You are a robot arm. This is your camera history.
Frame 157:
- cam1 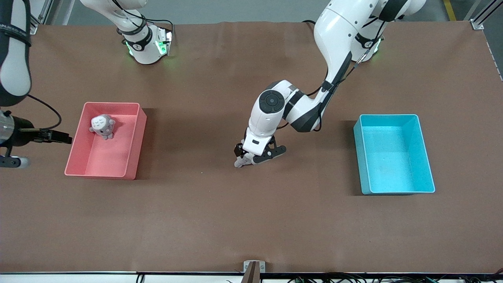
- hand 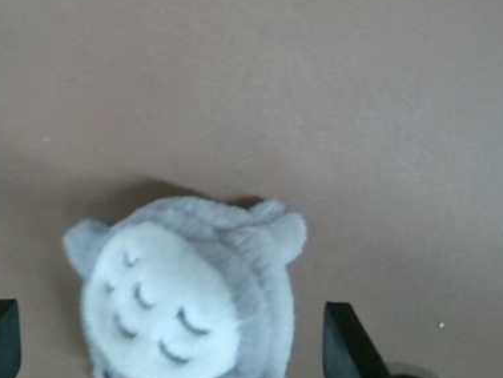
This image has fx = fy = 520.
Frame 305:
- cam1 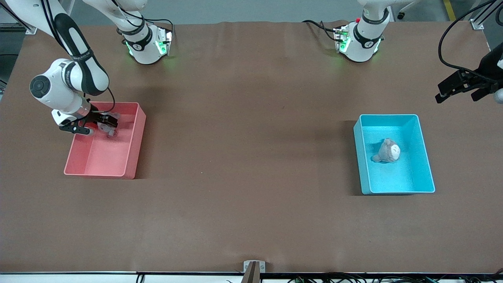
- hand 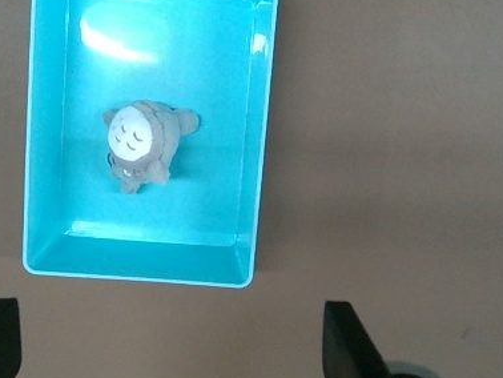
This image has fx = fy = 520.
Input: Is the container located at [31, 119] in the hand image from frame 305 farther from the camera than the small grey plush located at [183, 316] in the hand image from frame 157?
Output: Yes
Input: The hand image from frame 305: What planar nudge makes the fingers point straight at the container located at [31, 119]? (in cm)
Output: 17 to the left and 5 up
